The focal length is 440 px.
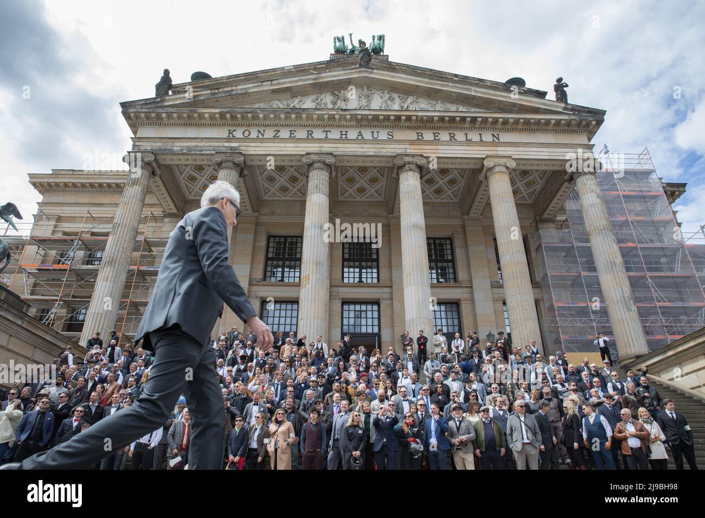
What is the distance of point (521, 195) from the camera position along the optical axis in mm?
29141

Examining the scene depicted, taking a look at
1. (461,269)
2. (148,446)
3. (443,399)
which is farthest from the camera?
(461,269)

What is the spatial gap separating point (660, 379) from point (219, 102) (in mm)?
24594

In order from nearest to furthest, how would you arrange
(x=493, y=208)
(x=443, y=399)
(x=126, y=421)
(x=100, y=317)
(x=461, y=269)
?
(x=126, y=421), (x=443, y=399), (x=100, y=317), (x=493, y=208), (x=461, y=269)

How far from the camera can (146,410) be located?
275 centimetres

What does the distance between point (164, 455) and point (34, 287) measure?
24530 millimetres

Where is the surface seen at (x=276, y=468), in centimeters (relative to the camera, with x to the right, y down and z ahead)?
(-158, 435, 904)

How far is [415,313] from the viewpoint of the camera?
2011 centimetres

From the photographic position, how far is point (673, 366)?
15875 millimetres

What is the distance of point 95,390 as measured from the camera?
35.6 feet

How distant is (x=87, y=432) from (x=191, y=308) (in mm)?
932

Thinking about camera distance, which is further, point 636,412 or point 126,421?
point 636,412

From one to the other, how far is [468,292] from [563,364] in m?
12.0

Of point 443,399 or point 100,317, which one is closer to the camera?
point 443,399

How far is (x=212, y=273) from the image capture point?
9.93 feet

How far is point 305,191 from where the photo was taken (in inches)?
1137

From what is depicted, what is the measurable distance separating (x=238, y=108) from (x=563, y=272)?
849 inches

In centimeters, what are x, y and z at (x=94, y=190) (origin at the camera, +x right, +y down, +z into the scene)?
(-1811, -482, 3058)

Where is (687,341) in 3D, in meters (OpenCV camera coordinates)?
(11.60, 2.85, 15.08)

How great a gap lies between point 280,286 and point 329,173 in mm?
8138

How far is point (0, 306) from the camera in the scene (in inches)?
527

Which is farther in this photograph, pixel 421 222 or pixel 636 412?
pixel 421 222

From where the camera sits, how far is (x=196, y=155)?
23750 millimetres
